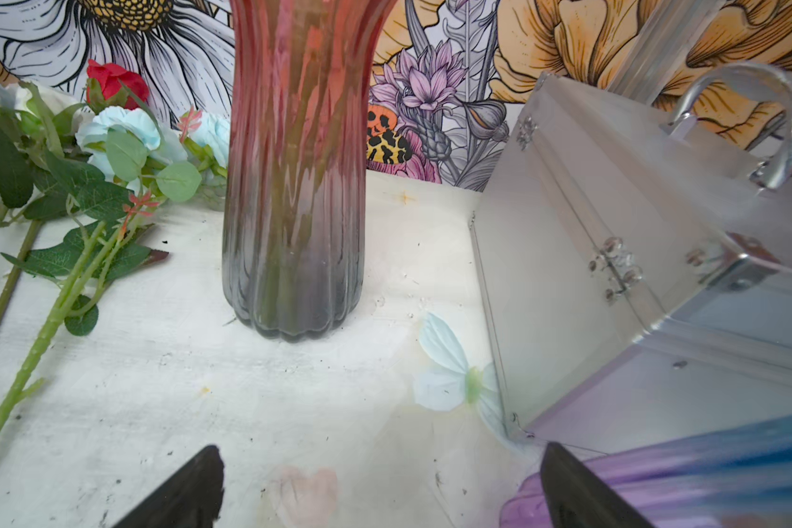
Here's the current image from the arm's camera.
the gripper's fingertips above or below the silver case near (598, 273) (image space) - below
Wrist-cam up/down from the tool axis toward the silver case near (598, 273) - up
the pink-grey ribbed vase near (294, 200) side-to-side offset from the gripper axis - left: 0.05 meters
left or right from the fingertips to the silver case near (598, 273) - right
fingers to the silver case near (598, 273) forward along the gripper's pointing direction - 0.09 meters
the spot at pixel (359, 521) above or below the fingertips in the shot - below
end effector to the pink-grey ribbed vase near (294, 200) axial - 0.10 meters
